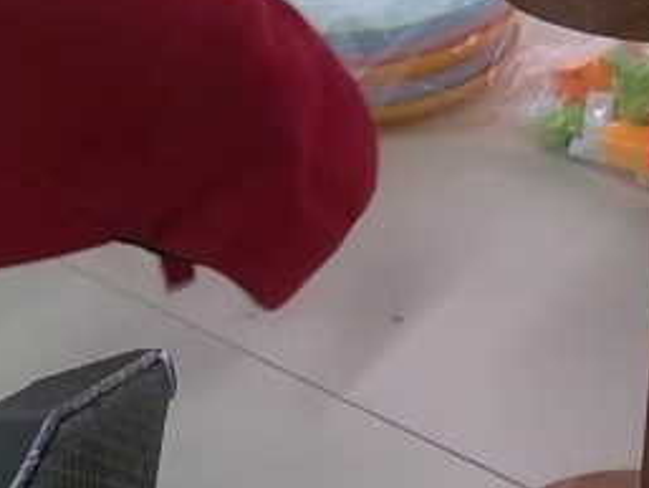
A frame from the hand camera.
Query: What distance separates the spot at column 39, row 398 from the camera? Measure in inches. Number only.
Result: 3.2
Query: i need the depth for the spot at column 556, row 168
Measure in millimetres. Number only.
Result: 581
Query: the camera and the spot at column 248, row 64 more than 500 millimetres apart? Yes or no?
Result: no
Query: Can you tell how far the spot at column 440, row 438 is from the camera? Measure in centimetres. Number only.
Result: 40.9
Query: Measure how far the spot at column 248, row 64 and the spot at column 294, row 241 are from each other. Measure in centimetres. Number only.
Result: 6.3
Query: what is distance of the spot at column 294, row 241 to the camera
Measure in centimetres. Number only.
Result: 36.0
